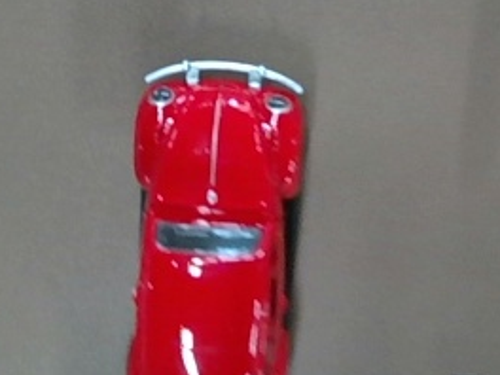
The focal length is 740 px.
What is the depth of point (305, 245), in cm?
21.9
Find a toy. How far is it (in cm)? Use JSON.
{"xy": [211, 262], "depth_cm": 18.5}
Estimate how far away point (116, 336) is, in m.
0.22
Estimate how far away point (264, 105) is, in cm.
19.1
